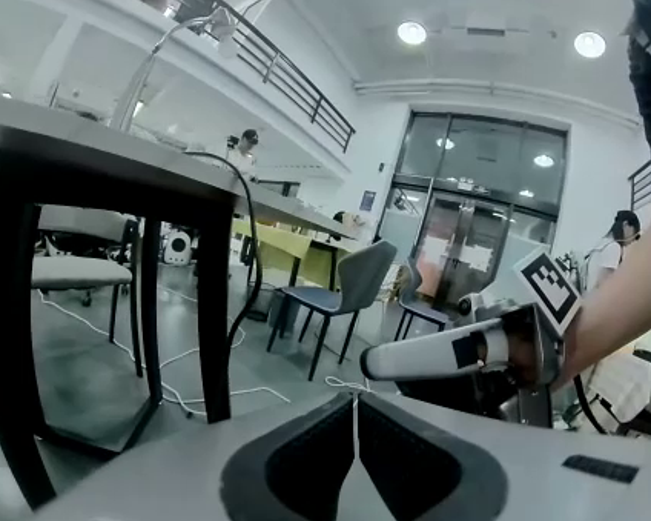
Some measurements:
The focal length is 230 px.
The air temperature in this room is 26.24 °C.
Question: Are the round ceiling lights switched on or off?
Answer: Switched on

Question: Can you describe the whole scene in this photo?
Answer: This is a bright, high-ceilinged indoor workspace with tables, chairs and loose cables on a grey floor. A few people are in the background near a tall glass entrance, and a railing runs along an upper level. In the foreground are dark gripper jaws, and an arm on the right is next to a device with a black-and-white square marker.

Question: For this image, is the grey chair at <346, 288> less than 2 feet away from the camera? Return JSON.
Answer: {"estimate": false}

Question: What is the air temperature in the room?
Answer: The air temperature in the room is 26.24 °C.

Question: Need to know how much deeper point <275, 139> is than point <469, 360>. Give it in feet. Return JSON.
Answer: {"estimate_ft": 12.4}

